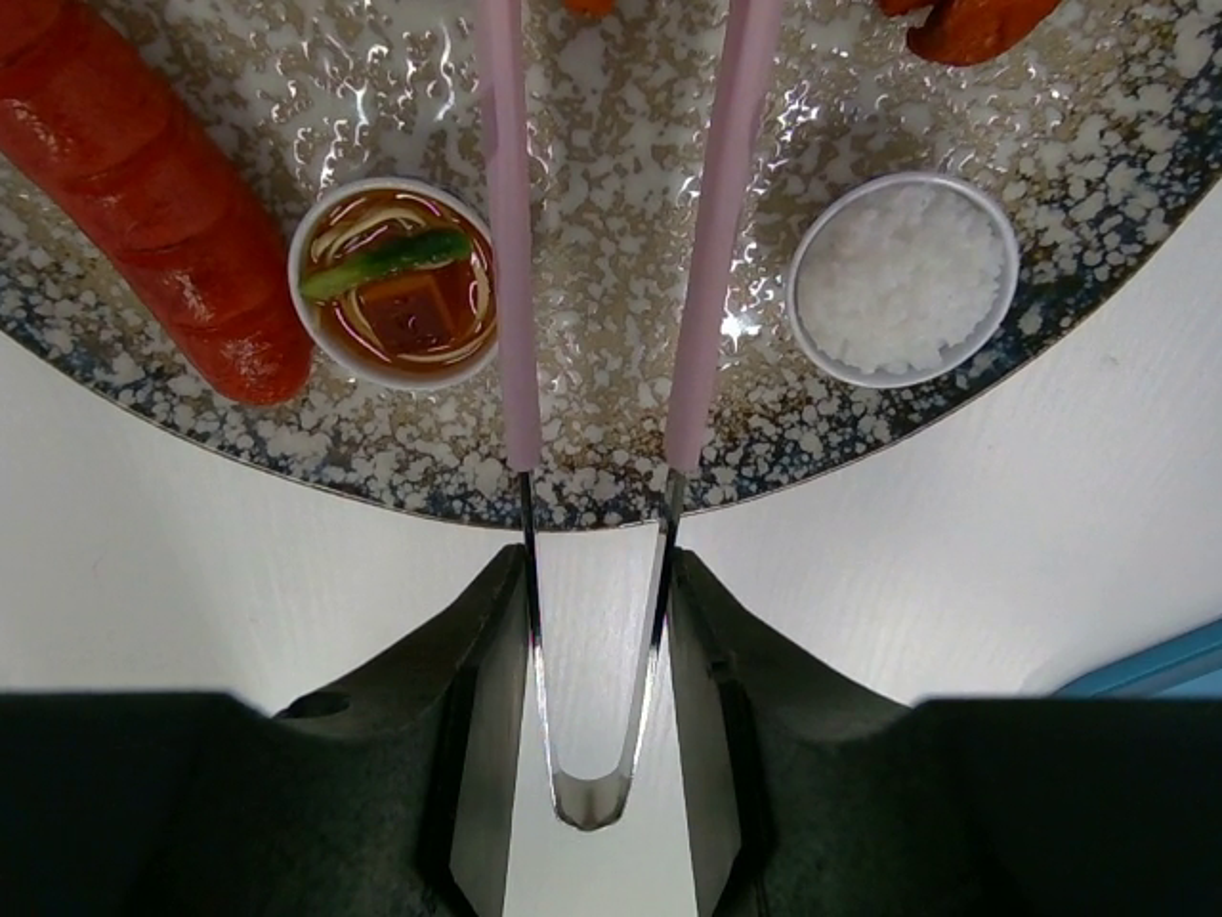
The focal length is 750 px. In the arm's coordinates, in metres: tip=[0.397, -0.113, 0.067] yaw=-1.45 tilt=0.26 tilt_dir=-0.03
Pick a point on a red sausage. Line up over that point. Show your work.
Red sausage: at (100, 132)
Spot straight below the gripper: (600, 445)
Offset right in the image ≈ -0.083 m
Offset up in the image ≈ 0.076 m
Image right, in the arm's axes = (cos(yaw), sin(yaw)) = (cos(-1.45), sin(-1.45)) = (0.121, -0.993)
Image up, in the arm's axes = (-sin(yaw), cos(yaw)) = (0.993, 0.121)
Move = offset right × image right + offset up × image up = -0.083 × (0.121, -0.993) + 0.076 × (0.993, 0.121) = (0.065, 0.092) m
New position = tip + move = (0.397, -0.113) + (0.065, 0.092) = (0.462, -0.021) m
Distance to move = √(0.065² + 0.092²) = 0.113 m
Lined up to begin with (within 0.02 m)? 0.113 ≥ 0.02, so no
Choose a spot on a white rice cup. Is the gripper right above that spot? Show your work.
White rice cup: at (957, 354)
Spot straight below the gripper: (600, 445)
Offset right in the image ≈ 0.071 m
Offset up in the image ≈ 0.035 m
Image right, in the arm's axes = (cos(yaw), sin(yaw)) = (cos(-1.45), sin(-1.45)) = (0.121, -0.993)
Image up, in the arm's axes = (-sin(yaw), cos(yaw)) = (0.993, 0.121)
Move = offset right × image right + offset up × image up = 0.071 × (0.121, -0.993) + 0.035 × (0.993, 0.121) = (0.043, -0.066) m
New position = tip + move = (0.397, -0.113) + (0.043, -0.066) = (0.440, -0.179) m
Distance to move = √(0.043² + (-0.066)²) = 0.079 m
Lined up (within 0.02 m)? 0.079 ≥ 0.02, so no
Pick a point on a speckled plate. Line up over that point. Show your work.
Speckled plate: at (1089, 128)
Spot straight below the gripper: (600, 445)
Offset right in the image ≈ 0.095 m
Offset up in the image ≈ 0.073 m
Image right, in the arm's axes = (cos(yaw), sin(yaw)) = (cos(-1.45), sin(-1.45)) = (0.121, -0.993)
Image up, in the arm's axes = (-sin(yaw), cos(yaw)) = (0.993, 0.121)
Move = offset right × image right + offset up × image up = 0.095 × (0.121, -0.993) + 0.073 × (0.993, 0.121) = (0.084, -0.086) m
New position = tip + move = (0.397, -0.113) + (0.084, -0.086) = (0.481, -0.199) m
Distance to move = √(0.084² + (-0.086)²) = 0.120 m
Lined up to begin with (within 0.02 m)? 0.120 ≥ 0.02, so no
